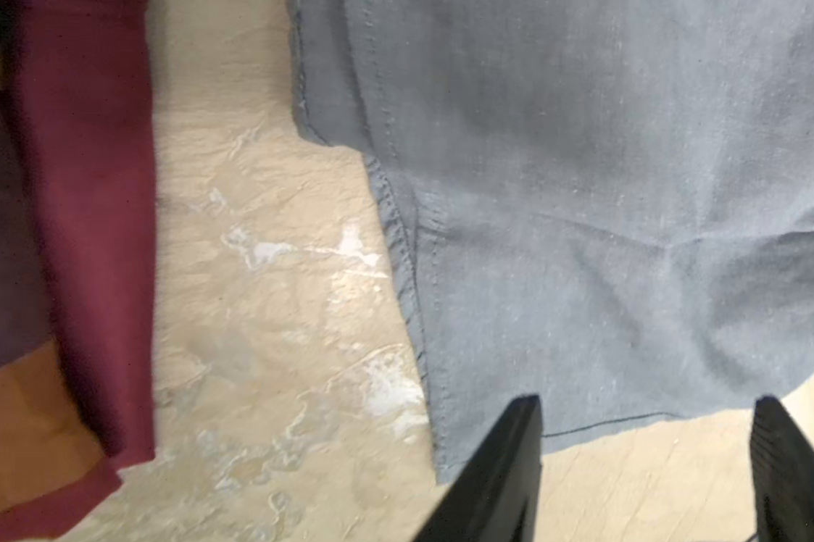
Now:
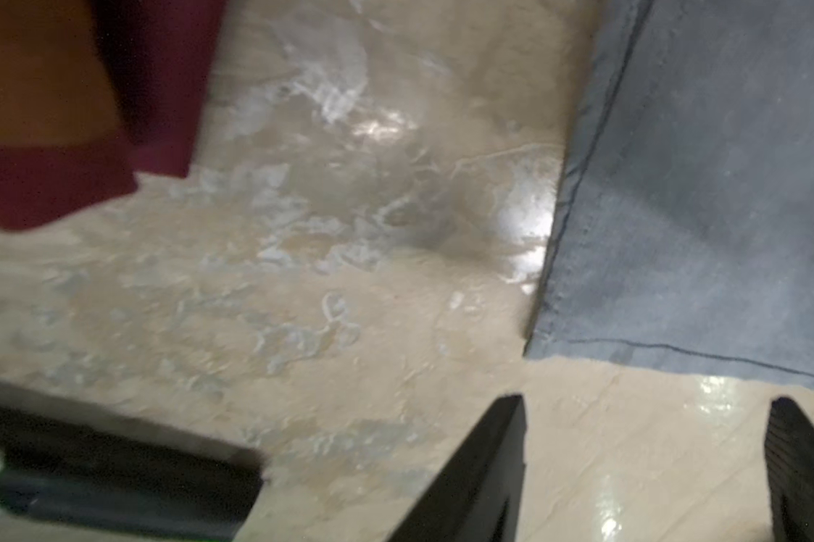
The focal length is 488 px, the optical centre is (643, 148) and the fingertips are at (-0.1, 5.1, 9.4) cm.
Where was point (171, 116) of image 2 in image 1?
[133, 428]
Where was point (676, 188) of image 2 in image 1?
[490, 339]
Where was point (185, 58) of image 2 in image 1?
[134, 395]
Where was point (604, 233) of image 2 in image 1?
[450, 386]
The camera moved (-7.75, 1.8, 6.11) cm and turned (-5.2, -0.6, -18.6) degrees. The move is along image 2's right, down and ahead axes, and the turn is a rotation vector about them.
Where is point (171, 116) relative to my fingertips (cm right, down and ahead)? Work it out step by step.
In image 1: (133, 428)
Lens distortion: small, but non-square pixels can throw off triangulation
Depth by eye ≈ 8.3 cm
Right of the camera = (x - centre x) * depth / focal length = (171 - 643) * 8.3 / 488 = -8.0 cm
Down from the camera = (y - centre y) * depth / focal length = (116 - 148) * 8.3 / 488 = -0.5 cm
Offset = (right, down, depth) - fingertips = (-8.0, -0.5, 8.3) - (-0.1, 5.1, 9.4) = (-7.9, -5.6, -1.1) cm
Between the fingers? no
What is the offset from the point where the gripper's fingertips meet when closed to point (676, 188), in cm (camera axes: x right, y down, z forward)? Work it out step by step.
In image 1: (490, 339)
Lens distortion: small
With the camera's turn undone = (490, 339) rotated by (5.2, 0.6, 18.6) degrees = (455, 234)
Shift in x = 455 - 676 = -221 px
Pixels from centre = 455 - 643 = -188 px
Depth = (focal length * move right - pixels from centre * move ahead) / shift = (488 * (-7.75) - (-188) * 6.11) / (-221) = (-3782 - (-1148.68)) / (-221) = -2633.32 / (-221) = 11.9 cm
Right of the camera = (x - centre x) * depth / focal length = (676 - 643) * 11.9 / 488 = 0.8 cm
Down from the camera = (y - centre y) * depth / focal length = (188 - 148) * 11.9 / 488 = 1.0 cm
Offset = (right, down, depth) - fingertips = (0.8, 1.0, 11.9) - (-0.1, 5.1, 9.4) = (0.9, -4.1, 2.5) cm
Between the fingers? no
